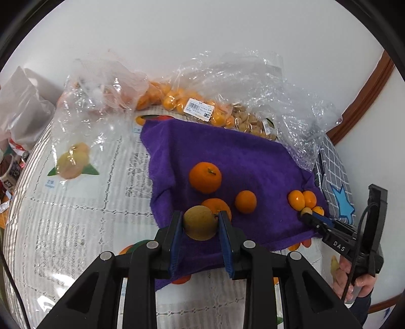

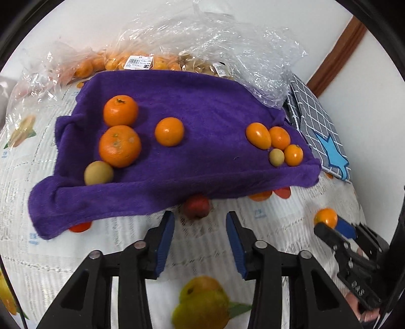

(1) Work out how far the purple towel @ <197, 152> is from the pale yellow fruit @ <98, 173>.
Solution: 4.3 inches
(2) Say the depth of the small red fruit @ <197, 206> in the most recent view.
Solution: 5.0 inches
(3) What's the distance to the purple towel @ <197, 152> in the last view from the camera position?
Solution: 7.0 inches
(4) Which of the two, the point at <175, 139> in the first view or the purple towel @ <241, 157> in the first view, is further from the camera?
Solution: The purple towel @ <241, 157> in the first view
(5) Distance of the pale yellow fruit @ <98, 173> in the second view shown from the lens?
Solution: 4.2 inches
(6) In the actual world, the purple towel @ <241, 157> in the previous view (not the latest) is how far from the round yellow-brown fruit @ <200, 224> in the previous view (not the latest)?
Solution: 8.1 inches
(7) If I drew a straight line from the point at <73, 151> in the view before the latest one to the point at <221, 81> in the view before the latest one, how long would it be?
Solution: 13.1 inches
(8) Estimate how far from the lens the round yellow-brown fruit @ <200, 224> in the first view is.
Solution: 4.3 inches
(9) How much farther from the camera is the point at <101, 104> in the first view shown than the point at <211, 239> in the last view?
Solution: 2.2 inches
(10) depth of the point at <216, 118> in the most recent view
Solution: 8.7 inches
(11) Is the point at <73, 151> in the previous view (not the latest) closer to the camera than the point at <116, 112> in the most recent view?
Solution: No
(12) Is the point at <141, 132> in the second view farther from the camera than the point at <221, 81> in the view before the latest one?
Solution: No
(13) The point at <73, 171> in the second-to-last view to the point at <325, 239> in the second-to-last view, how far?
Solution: 14.1 inches
